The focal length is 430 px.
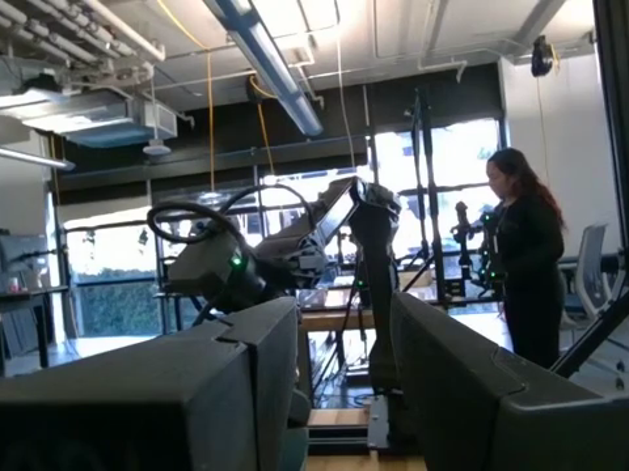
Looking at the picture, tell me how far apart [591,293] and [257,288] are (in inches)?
128.63

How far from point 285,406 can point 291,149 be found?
4.562 meters

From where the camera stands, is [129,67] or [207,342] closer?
[207,342]

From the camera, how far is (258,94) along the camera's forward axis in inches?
177.64

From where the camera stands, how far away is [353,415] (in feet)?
2.648

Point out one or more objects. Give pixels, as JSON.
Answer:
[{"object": "person", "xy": [522, 249]}]

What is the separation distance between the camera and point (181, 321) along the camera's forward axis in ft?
14.339

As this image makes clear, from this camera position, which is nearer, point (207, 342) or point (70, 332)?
point (207, 342)

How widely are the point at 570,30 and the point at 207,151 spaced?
3.694 metres

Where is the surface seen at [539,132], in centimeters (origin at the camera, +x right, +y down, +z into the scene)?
(204.3, -93.7, 390.6)

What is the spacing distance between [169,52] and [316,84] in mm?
1445

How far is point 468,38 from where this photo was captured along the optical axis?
3883 millimetres

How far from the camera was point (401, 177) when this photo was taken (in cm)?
428.6

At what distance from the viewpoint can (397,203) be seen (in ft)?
2.118

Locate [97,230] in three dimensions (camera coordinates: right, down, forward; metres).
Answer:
(-2.380, -0.050, 4.568)

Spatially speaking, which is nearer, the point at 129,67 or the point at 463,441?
the point at 463,441

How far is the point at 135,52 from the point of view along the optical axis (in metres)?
3.386

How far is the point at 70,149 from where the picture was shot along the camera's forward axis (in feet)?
15.504
